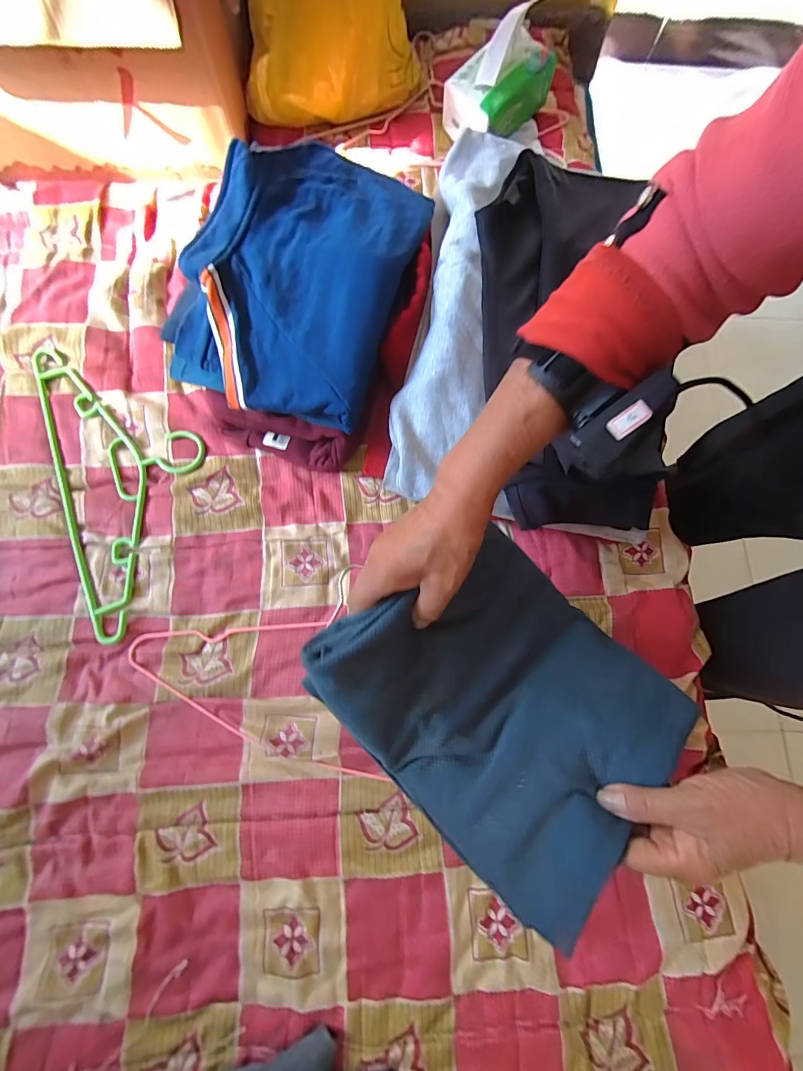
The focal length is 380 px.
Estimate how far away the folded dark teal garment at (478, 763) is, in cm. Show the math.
Edges: (304, 646), (584, 927)
Actual size ≈ 31.9 cm
Size in the image = √((584 − 304)² + (927 − 646)²) = 397 px
Depth = focal length × actual size / size in the image = 380 × 31.9 / 397 = 30.5 cm
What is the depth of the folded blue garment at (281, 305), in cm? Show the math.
Edges: (325, 145), (230, 408)
Actual size ≈ 32.2 cm
Size in the image = √((325 − 230)² + (408 − 145)²) = 280 px
Depth = focal length × actual size / size in the image = 380 × 32.2 / 280 = 43.7 cm
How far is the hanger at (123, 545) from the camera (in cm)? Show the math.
Edges: (47, 342), (112, 646)
Actual size ≈ 38.2 cm
Size in the image = √((112 − 47)² + (646 − 342)²) = 311 px
Depth = focal length × actual size / size in the image = 380 × 38.2 / 311 = 46.7 cm
